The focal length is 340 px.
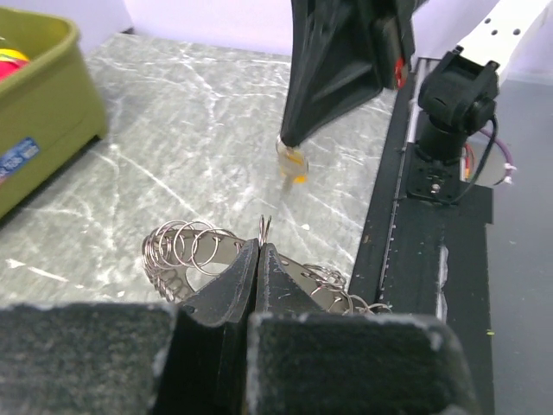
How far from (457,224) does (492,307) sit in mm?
112

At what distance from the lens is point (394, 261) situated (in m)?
0.415

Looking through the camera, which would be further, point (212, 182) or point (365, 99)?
point (212, 182)

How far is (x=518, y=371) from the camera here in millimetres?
332

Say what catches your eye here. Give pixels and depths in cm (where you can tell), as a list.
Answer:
- coil [186, 251]: 17.2 cm
- yellow-headed key [292, 164]

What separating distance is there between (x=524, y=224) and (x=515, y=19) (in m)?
0.248

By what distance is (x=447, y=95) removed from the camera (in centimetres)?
41.1

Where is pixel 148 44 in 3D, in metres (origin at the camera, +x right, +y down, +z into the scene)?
(-0.303, -0.393, 0.798)

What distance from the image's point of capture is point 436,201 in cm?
46.1

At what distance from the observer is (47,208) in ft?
1.622

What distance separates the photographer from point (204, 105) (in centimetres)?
63.6

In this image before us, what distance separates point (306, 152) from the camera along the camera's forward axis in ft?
1.783

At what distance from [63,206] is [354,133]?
1.536 ft

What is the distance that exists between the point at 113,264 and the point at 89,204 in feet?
0.398

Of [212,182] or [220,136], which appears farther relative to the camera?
[220,136]

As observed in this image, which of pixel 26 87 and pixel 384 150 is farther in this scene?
pixel 384 150

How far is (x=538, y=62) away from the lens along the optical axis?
64.5cm

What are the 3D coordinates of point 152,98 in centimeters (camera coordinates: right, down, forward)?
(-24.0, -21.8, 65.8)
